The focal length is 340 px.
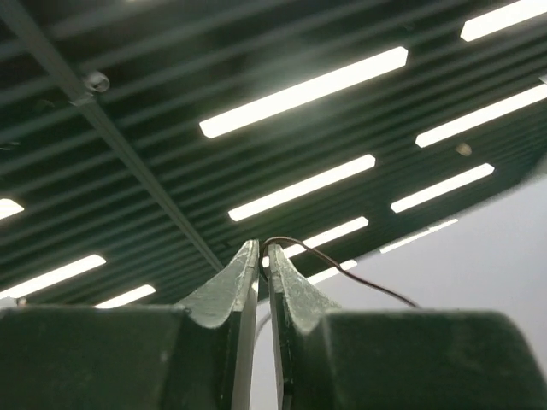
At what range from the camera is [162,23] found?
4.823ft

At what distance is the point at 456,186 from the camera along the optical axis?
3112 mm

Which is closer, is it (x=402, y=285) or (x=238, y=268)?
(x=238, y=268)

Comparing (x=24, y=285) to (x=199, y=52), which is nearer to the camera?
(x=199, y=52)

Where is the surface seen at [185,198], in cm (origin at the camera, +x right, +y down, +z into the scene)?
(-57.3, -6.7, 235.2)

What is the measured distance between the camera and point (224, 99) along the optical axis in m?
1.883

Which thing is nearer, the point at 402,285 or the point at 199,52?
the point at 402,285

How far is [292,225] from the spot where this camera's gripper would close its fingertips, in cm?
276.8

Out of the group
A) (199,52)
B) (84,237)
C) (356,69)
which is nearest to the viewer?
(199,52)

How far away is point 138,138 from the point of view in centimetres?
189.5

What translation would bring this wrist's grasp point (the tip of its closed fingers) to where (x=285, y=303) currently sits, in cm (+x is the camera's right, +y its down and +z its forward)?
(0.6, 0.5, -6.9)

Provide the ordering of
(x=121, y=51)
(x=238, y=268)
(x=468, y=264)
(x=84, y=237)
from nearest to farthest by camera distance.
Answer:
(x=238, y=268) → (x=468, y=264) → (x=121, y=51) → (x=84, y=237)

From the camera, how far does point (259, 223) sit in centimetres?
276.4

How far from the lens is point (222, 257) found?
2920mm

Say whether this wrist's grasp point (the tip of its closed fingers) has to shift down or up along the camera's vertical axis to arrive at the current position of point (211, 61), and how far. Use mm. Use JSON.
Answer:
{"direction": "up", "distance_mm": 753}

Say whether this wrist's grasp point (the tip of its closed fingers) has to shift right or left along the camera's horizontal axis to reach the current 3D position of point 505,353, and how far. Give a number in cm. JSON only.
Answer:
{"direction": "right", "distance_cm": 2.4}

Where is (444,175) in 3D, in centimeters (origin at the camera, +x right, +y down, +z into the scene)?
(161.4, -29.5, 301.6)

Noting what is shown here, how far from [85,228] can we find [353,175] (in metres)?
2.005

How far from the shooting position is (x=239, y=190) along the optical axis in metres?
2.450

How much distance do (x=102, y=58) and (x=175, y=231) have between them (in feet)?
4.379

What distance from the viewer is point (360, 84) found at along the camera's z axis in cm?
211.8

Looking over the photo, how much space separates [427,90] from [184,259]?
7.302 feet

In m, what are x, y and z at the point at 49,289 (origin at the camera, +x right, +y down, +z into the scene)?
(-1.661, 0.625, 2.530)

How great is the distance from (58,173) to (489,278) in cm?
201.4

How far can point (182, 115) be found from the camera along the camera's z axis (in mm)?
1878

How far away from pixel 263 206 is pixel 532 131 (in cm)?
251.9

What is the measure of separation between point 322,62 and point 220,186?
1046mm
